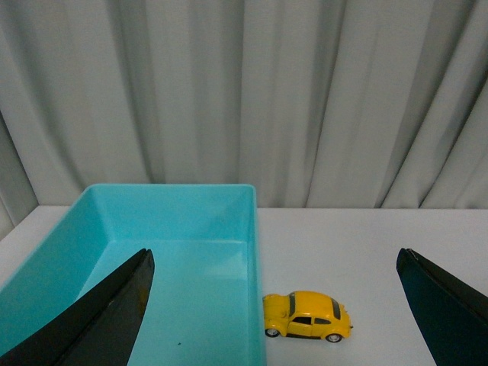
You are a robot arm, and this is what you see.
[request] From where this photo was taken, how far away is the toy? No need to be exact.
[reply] It's roughly 0.33m from the lens.
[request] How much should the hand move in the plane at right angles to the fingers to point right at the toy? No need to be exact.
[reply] Just 0.06m to the right and 0.22m down.
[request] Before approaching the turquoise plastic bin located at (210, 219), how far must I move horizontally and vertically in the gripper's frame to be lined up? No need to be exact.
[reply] Move the gripper 0.06m to the left and 0.21m down.
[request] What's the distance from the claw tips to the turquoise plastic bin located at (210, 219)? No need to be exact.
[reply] The gap is 0.38m.
